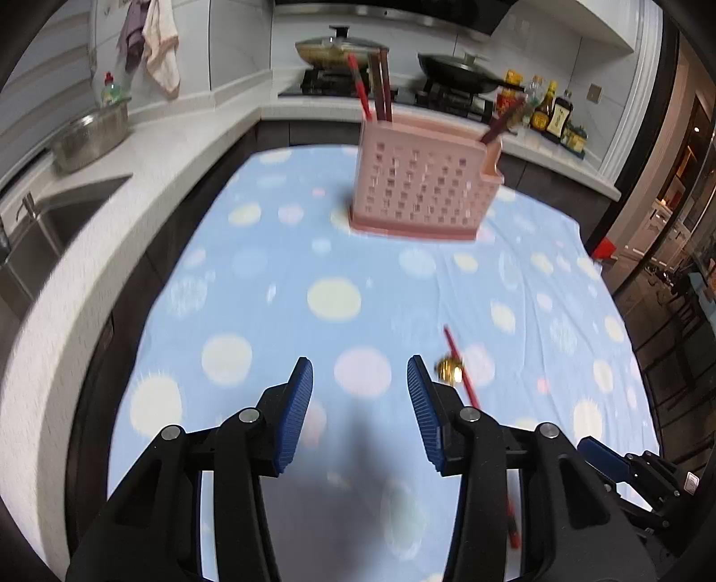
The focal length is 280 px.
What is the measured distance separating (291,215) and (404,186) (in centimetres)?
15.2

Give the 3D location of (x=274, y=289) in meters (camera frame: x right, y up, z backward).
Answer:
(-0.086, 0.001, -0.273)

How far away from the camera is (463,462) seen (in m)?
0.063

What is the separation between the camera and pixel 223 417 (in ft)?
0.615

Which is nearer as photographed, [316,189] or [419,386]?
[419,386]

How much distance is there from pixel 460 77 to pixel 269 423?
99.7 centimetres

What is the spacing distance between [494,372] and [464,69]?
88.6cm

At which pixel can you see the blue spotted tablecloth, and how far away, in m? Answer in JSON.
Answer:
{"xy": [269, 278], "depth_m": 0.281}

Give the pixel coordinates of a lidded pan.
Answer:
(340, 47)

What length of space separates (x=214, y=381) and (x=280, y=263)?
0.482ft

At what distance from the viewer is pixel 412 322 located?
0.881ft

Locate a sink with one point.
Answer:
[40,233]

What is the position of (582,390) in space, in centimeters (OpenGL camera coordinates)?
(26.7, -11.9, -23.1)

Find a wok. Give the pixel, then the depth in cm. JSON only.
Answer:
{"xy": [466, 70], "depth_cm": 61.1}

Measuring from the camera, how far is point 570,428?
0.663 ft

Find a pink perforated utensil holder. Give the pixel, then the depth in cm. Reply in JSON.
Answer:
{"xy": [421, 188], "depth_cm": 30.1}

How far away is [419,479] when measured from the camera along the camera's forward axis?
0.574 feet

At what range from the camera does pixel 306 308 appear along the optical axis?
264 millimetres

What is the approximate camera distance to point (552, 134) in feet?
2.677

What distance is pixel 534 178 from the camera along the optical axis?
713 millimetres

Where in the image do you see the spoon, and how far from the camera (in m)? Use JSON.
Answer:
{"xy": [450, 370], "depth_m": 0.226}

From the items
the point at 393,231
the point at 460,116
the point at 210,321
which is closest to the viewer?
the point at 210,321

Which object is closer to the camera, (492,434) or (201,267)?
(492,434)
